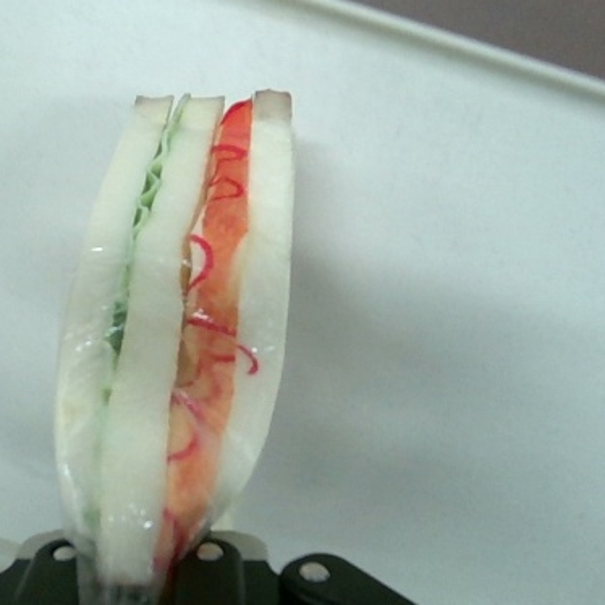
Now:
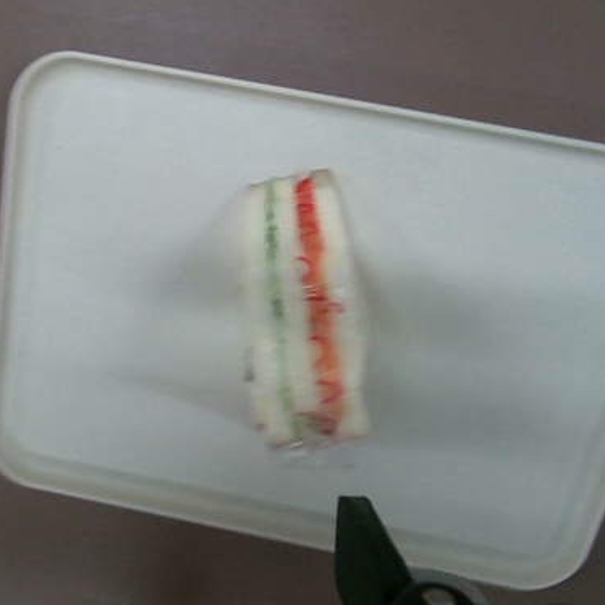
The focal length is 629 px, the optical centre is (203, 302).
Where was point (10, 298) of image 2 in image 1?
out of view
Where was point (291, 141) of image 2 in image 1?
[263, 66]
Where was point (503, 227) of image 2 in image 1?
[563, 234]
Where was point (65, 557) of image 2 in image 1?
out of view
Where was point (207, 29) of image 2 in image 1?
out of view
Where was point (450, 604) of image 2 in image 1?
on the gripper
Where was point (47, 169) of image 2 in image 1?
out of view
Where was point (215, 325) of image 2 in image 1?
hidden
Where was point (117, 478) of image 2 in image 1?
out of view
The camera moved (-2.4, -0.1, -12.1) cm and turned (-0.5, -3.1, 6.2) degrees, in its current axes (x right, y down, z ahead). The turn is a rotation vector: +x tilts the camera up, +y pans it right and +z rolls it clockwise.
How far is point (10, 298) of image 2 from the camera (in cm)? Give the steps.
In image 1: out of view, so can't triangulate
Depth by eye ≈ 38.2 cm
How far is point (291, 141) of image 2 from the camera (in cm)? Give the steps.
In image 1: (263, 66)
Lens distortion: small
Corrected for the turn = (263, 66) rotated by (0.5, 3.1, -6.2) degrees = (271, 51)
Disparity in y = 51 − 141 = -90 px
Pixels from centre = 51 − 302 = -251 px
Depth = (focal length × move down − pixels from centre × move ahead) / disparity = (629 × (-0.1) − (-251) × (-12.1)) / (-90) = (-62.9 − 3037.1) / (-90) = -3100 / (-90) = 34.4 cm
